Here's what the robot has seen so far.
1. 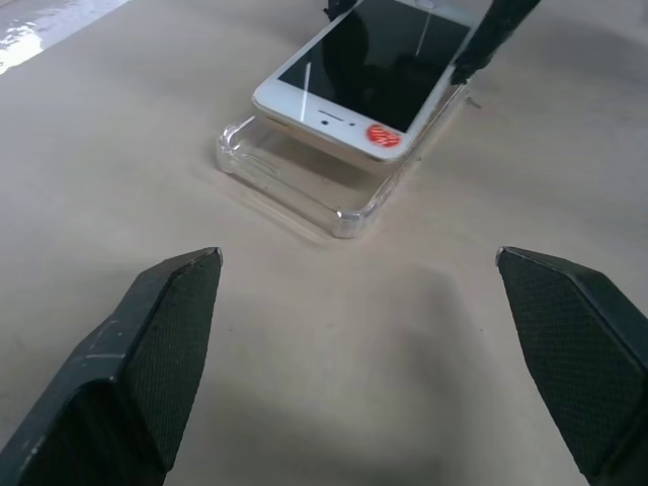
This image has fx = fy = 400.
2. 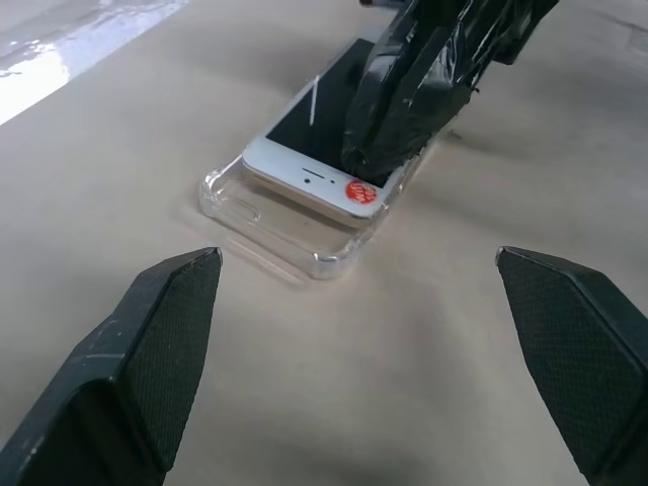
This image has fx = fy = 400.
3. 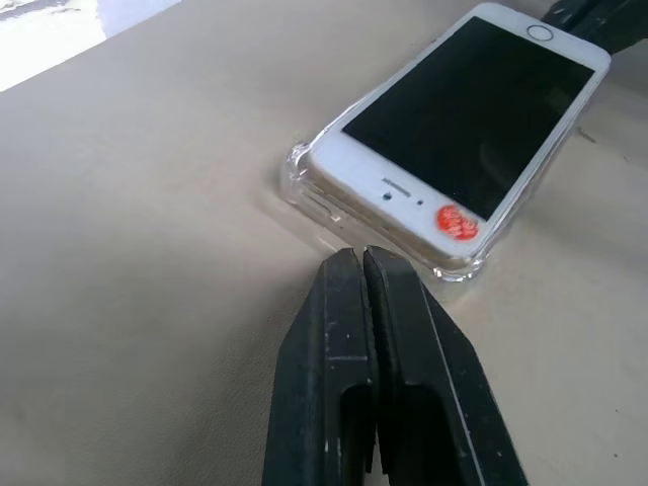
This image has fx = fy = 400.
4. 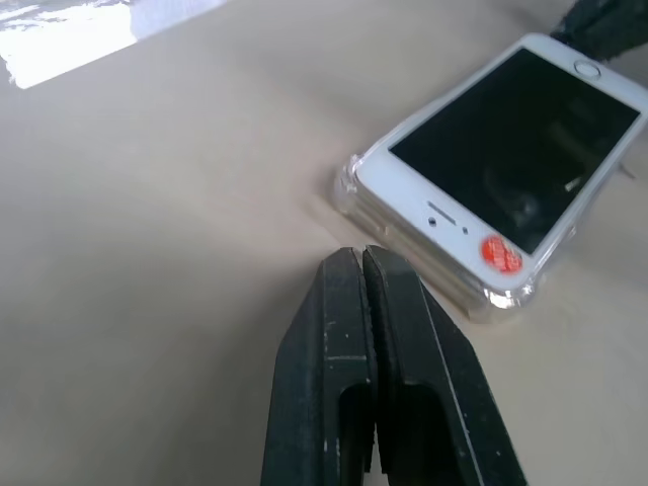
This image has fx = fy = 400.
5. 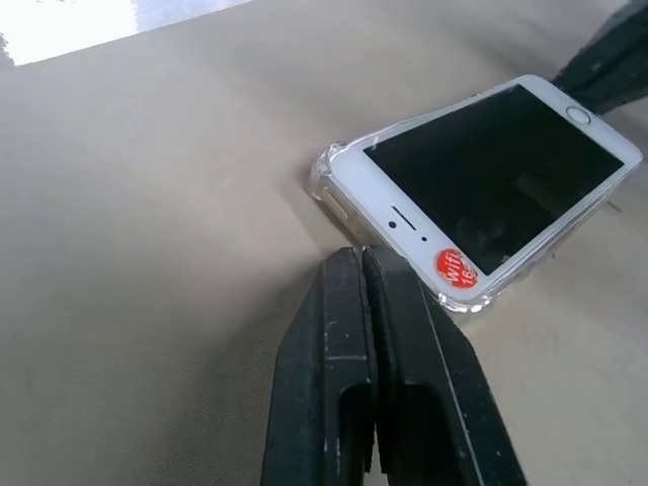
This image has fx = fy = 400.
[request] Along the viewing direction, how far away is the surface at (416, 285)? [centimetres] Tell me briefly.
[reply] The surface at (416, 285) is at a depth of 8 centimeters.
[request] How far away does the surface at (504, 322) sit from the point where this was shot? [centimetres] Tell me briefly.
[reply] The depth of the surface at (504, 322) is 11 centimeters.
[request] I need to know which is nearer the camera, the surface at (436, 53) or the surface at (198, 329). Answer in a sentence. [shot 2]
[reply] Checking the surface at (436, 53) against the surface at (198, 329), the one with less depth is the surface at (198, 329).
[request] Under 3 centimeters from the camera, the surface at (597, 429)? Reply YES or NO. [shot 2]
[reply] NO.
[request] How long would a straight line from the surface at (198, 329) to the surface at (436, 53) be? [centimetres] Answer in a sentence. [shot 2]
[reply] Measured in 3D, the distance from the surface at (198, 329) to the surface at (436, 53) is 10 centimeters.
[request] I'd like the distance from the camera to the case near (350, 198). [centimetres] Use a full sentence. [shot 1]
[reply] The distance between the camera and the case near (350, 198) comes out to 14 centimeters.
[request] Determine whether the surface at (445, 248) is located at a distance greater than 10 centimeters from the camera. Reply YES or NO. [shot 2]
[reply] YES.
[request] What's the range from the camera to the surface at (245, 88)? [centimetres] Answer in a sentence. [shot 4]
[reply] The estimated depth of the surface at (245, 88) from the camera is 13 centimeters.
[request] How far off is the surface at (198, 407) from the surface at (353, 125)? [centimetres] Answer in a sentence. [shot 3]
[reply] The estimated distance from the surface at (198, 407) to the surface at (353, 125) is 8 centimeters.
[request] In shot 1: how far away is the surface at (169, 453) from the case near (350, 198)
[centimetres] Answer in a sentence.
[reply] The estimated distance from the surface at (169, 453) to the case near (350, 198) is 10 centimeters.
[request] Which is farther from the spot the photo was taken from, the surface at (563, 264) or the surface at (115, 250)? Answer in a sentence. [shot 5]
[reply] Measured from the camera, the farther of the surface at (563, 264) and the surface at (115, 250) is the surface at (563, 264).
